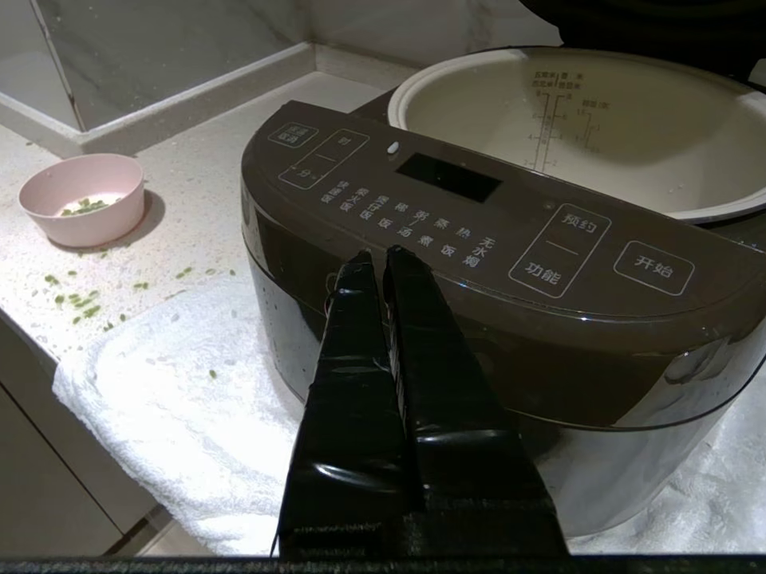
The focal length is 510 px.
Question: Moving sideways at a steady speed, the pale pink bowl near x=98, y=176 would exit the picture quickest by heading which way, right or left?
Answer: Left.

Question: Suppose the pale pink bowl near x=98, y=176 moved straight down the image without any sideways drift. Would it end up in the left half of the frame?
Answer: Yes.

